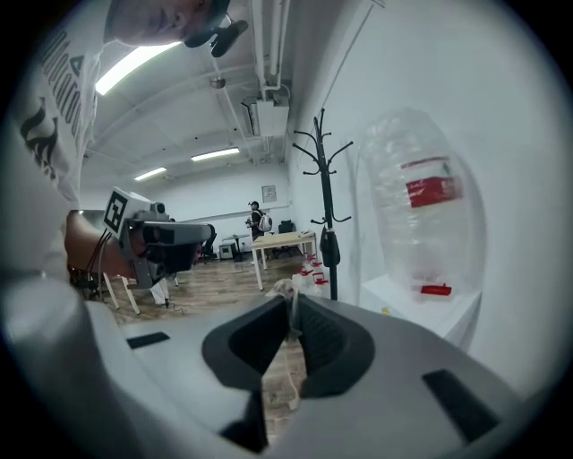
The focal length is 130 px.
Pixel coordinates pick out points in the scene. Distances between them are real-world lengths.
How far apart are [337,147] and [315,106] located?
2.531ft

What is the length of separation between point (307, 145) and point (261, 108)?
993 millimetres

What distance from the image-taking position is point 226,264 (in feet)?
11.70

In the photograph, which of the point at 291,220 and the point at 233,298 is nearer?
the point at 233,298

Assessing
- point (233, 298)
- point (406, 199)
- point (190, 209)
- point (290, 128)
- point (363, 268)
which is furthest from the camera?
point (190, 209)

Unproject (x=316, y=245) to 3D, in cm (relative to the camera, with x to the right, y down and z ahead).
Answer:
(43.1, 29.8, 213.1)

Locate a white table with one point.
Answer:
[421, 305]

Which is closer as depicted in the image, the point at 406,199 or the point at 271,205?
the point at 406,199

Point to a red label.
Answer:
(431,192)

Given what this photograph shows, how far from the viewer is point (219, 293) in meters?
2.01

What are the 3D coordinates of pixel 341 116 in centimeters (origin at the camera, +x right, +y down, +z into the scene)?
(39.8, -85.0, 82.5)

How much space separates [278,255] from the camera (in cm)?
406.0

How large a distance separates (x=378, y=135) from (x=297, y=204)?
3081 millimetres

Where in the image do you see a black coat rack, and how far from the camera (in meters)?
(327, 207), 0.839 meters

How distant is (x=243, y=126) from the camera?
2.55 m

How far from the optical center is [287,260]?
3.47m

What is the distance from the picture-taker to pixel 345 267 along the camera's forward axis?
1171 mm

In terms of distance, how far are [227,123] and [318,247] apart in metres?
3.33

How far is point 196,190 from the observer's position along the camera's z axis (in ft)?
13.40

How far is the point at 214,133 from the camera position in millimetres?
2705
